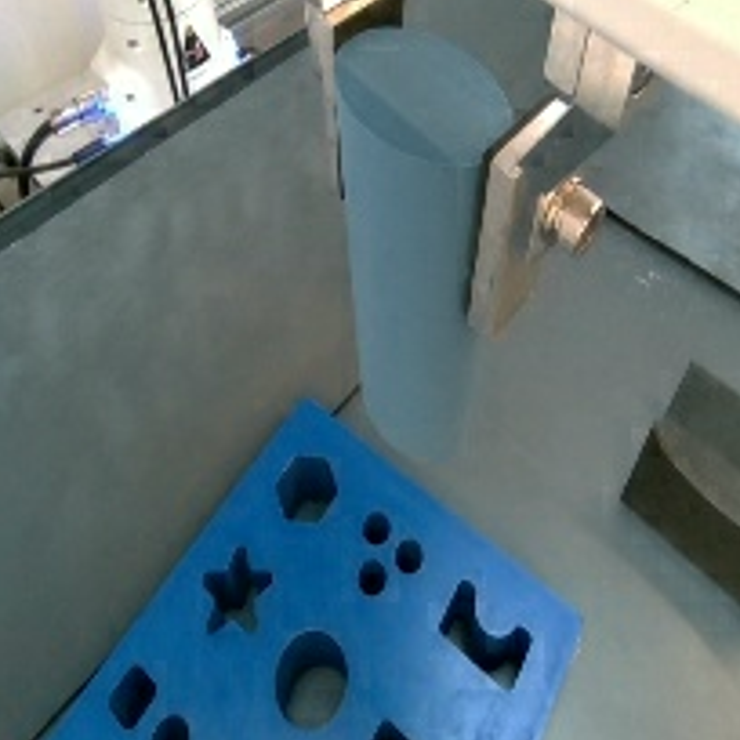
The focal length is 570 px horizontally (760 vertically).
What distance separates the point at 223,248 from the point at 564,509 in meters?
0.306

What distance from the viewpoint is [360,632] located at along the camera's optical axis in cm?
35.4

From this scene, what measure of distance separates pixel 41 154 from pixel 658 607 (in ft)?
2.267

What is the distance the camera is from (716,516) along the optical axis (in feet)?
1.248

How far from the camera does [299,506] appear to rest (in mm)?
449

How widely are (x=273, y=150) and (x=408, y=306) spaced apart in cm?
35.3

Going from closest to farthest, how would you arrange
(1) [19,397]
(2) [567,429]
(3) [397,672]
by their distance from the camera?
(3) [397,672] → (1) [19,397] → (2) [567,429]

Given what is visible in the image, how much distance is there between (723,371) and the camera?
0.500 metres

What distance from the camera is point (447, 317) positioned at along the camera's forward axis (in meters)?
0.142

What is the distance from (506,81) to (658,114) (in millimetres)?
160

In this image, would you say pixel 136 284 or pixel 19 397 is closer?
pixel 19 397

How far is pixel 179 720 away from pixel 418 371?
0.882 ft

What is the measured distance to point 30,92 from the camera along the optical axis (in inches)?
30.89

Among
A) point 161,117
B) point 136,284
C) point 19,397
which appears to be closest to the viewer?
point 19,397

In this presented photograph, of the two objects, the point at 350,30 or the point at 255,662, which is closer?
the point at 350,30

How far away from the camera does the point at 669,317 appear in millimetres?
533

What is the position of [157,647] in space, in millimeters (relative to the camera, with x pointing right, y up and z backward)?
(-130, -128, -355)

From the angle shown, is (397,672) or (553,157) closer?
(553,157)

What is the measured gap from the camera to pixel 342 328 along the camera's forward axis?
49.2 cm

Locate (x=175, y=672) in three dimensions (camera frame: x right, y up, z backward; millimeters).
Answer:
(-116, -136, -347)

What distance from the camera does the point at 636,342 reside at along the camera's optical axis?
520 millimetres

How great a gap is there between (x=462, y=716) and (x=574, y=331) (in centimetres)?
30.1

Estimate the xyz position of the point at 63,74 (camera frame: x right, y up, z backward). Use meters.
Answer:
(-0.438, 0.317, -0.808)
